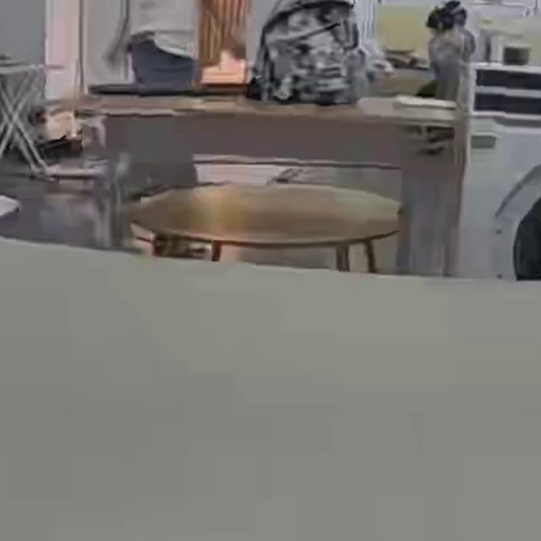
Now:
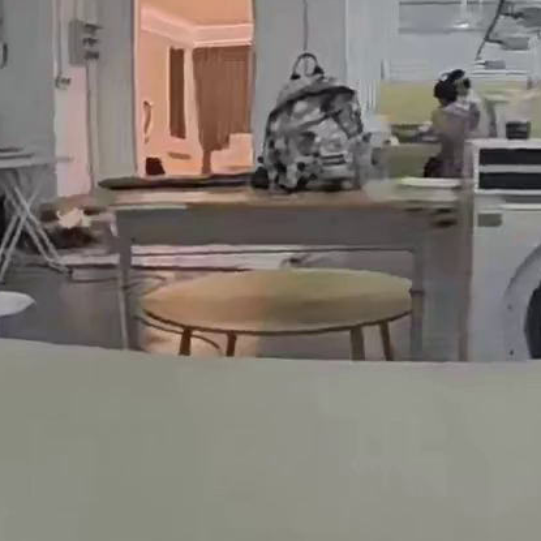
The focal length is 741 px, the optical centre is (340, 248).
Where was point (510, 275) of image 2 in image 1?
[500, 199]
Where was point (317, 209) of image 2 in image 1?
[309, 122]
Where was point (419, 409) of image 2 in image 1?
[406, 324]
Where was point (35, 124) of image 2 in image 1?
[26, 32]
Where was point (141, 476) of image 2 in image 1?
[123, 377]
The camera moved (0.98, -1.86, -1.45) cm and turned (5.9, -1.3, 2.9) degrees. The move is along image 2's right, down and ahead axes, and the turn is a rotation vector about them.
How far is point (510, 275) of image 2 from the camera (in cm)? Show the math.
In image 1: (500, 199)
Lens distortion: small
With the camera's turn undone = (500, 199) rotated by (-5.9, 1.3, -2.9) degrees = (517, 267)
Parallax in y = 267 - 275 = -8 px, too small to triangulate
Depth by eye ≈ 150.2 cm
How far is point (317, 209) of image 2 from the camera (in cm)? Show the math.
In image 1: (309, 122)
Lens distortion: small
With the camera's turn undone = (309, 122) rotated by (-5.9, 1.3, -2.9) degrees = (322, 201)
Parallax in y = 201 - 209 = -8 px, too small to triangulate
Depth by eye ≈ 159.8 cm
